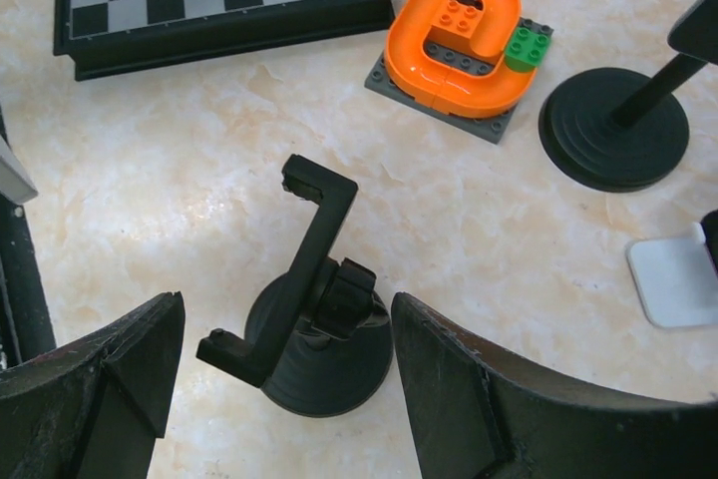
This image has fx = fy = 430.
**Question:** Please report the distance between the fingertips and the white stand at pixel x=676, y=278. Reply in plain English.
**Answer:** Approximately 33.7 centimeters.

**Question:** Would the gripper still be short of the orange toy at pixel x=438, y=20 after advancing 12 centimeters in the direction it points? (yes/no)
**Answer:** Yes.

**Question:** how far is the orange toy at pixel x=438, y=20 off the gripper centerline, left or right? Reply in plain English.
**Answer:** Estimate: 12.8 centimeters right.

